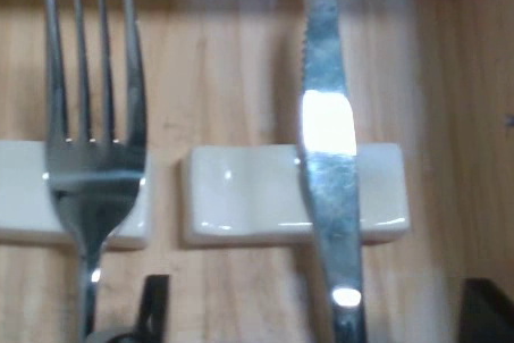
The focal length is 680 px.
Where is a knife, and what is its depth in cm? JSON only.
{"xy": [327, 137], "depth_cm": 22.5}
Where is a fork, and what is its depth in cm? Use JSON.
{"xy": [94, 177], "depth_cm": 21.4}
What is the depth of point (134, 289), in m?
0.227
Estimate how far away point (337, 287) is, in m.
0.219
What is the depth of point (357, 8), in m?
0.262
